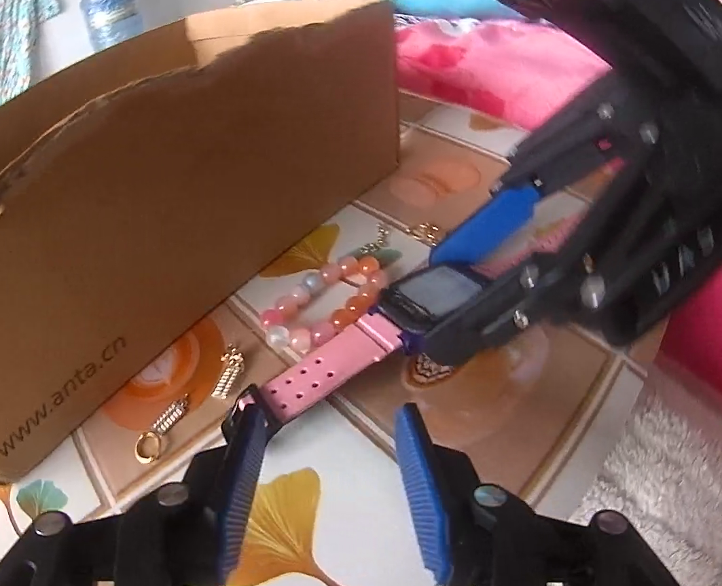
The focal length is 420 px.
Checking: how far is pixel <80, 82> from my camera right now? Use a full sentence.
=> The camera's distance to pixel <80, 82> comes out to 0.247 m.
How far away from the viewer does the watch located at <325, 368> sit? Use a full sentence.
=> The z-distance from the camera to the watch located at <325, 368> is 0.152 m.
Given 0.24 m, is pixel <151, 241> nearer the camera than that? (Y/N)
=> Y.
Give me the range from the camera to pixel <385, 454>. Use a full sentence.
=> The distance between the lens and pixel <385, 454> is 0.138 m.
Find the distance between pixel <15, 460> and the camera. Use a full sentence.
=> Pixel <15, 460> lies at roughly 0.122 m from the camera.
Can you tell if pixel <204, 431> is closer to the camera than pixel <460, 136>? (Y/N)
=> Y.
